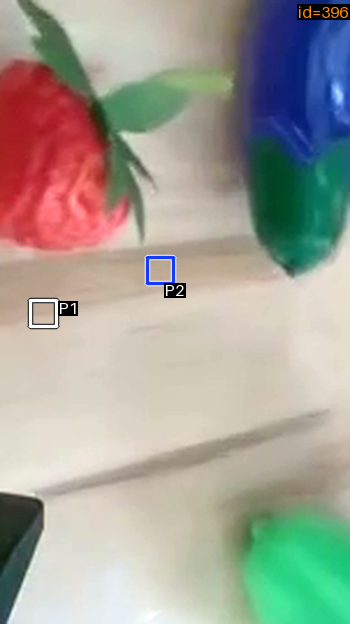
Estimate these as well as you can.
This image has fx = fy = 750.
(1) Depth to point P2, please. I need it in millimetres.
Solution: 154 millimeters
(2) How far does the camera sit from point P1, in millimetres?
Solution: 142 millimeters
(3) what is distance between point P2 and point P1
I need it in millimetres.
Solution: 27 millimeters
